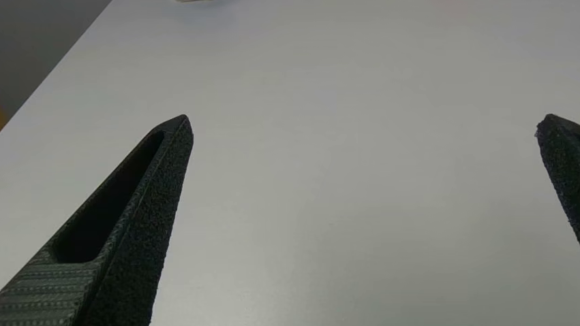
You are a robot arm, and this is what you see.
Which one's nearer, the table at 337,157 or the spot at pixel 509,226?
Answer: spot at pixel 509,226
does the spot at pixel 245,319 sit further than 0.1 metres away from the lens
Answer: Yes
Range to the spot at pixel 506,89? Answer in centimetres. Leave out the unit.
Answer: 31.9
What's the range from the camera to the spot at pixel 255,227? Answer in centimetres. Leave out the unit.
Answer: 26.6
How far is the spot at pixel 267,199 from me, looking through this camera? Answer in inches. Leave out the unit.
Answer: 11.0
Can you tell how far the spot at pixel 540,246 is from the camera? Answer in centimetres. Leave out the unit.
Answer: 22.4
